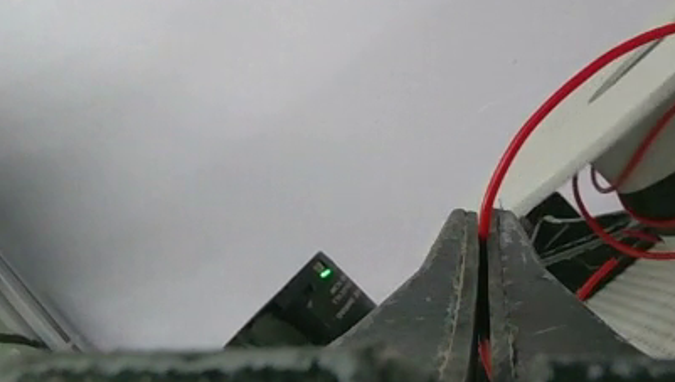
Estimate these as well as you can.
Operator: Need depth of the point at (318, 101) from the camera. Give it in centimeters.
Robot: 69.2
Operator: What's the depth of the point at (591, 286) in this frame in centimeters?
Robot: 26.8
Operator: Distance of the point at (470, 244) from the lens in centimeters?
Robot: 12.1
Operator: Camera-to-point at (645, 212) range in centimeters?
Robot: 21.6
